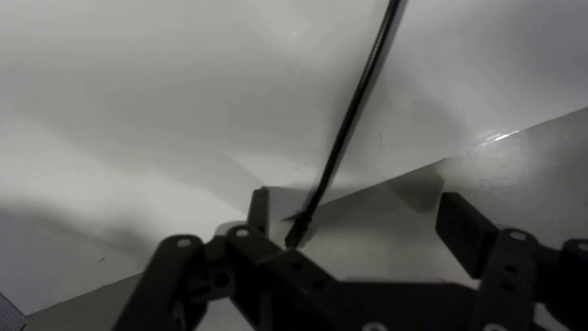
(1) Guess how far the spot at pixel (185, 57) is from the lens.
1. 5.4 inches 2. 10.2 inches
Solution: 1
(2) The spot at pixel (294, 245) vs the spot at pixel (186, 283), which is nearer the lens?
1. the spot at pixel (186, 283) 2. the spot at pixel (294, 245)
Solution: 1
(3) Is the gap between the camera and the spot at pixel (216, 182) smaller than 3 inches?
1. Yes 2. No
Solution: 2
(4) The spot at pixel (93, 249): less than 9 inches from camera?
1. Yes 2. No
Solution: 1
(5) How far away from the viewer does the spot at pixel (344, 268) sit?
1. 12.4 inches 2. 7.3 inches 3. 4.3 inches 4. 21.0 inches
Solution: 2
